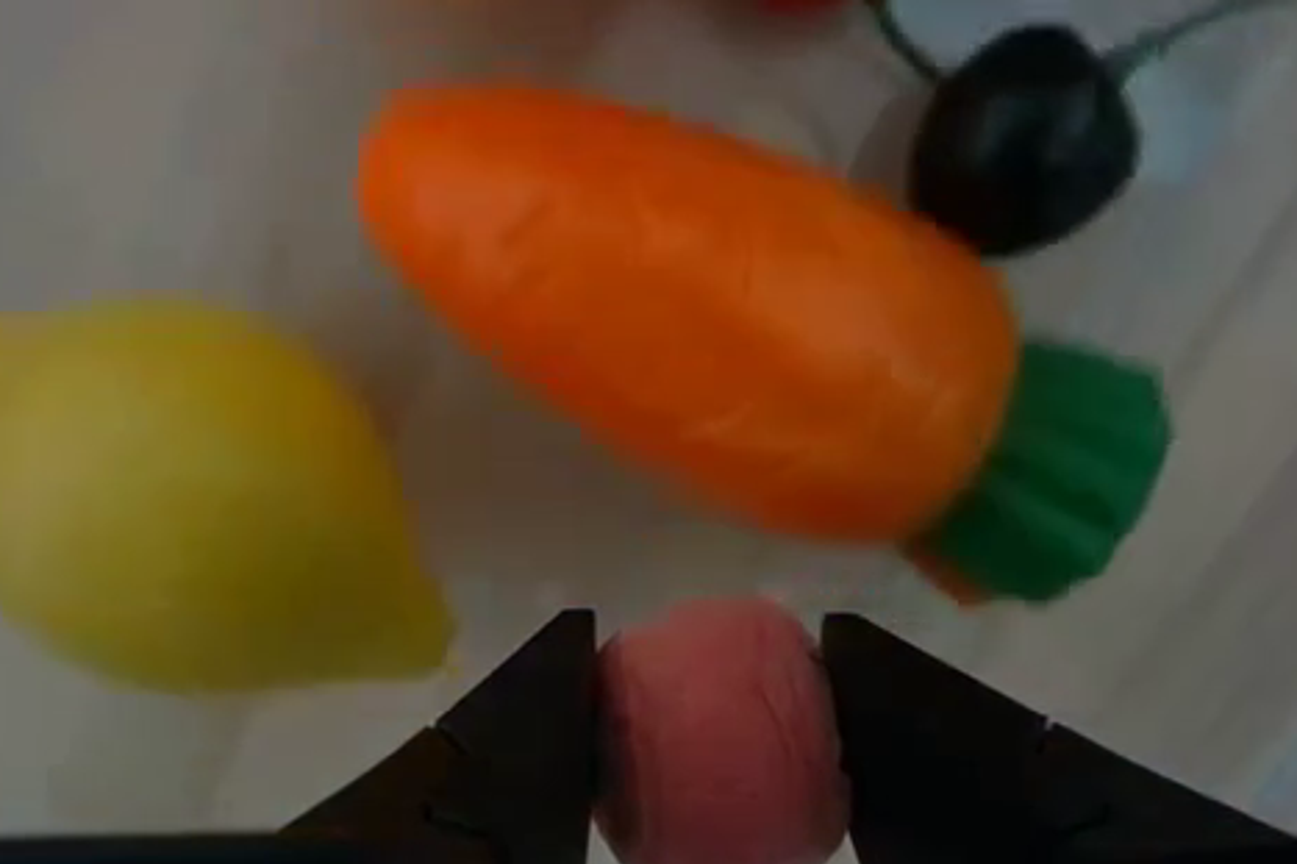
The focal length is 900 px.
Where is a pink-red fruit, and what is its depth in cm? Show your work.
Position in the image: (709, 757)
Edges: (604, 755), (840, 755)
Apparent size = 840 - 604 = 236 px
Real size: about 2.4 cm
Depth = focal length * real size / apparent size = 900 * 2.4 / 236 = 9.2 cm
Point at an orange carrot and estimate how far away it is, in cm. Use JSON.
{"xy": [695, 309], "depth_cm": 7.8}
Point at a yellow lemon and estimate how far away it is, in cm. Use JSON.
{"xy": [168, 495], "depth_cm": 8.3}
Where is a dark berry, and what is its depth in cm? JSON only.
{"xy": [1020, 140], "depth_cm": 9.1}
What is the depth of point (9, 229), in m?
0.11
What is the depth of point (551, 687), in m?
0.08
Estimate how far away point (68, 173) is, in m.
0.11
